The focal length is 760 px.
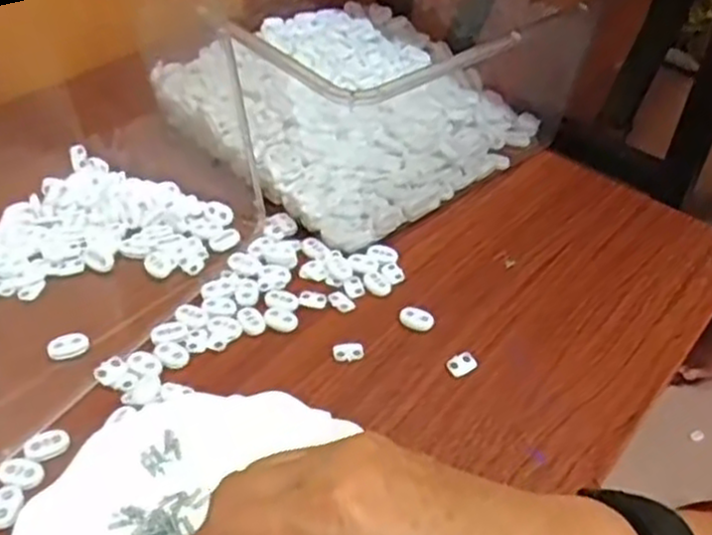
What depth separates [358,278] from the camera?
52.0 centimetres

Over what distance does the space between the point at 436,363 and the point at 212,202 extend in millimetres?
202

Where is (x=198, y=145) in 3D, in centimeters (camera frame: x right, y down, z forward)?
(-12.6, -9.8, 62.2)

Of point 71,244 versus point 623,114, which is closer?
point 71,244

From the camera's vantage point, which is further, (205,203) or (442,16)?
(442,16)

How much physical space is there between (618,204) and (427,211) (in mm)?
153

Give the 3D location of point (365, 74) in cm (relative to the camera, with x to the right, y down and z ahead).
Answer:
(0.9, -16.1, 63.5)

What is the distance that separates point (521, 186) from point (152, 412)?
13.23 inches

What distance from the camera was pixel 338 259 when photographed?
0.53 metres

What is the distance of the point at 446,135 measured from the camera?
61.7cm

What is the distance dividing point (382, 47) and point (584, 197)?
22.4 cm

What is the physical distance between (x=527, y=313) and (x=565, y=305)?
0.03m

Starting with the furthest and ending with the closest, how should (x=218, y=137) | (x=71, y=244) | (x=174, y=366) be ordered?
(x=218, y=137)
(x=71, y=244)
(x=174, y=366)

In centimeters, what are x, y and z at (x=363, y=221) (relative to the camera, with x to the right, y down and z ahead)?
(0.6, -3.3, 54.8)

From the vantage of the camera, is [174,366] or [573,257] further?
[573,257]

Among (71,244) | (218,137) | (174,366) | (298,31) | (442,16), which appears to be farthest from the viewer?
(442,16)

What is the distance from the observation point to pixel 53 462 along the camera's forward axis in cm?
41.1

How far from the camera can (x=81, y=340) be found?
1.518ft

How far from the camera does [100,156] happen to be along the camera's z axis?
0.58 m

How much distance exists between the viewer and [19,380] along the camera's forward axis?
44.8cm

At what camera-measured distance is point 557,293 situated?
0.52 meters

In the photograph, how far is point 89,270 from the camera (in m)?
0.51

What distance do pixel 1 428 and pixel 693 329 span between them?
1.422 feet
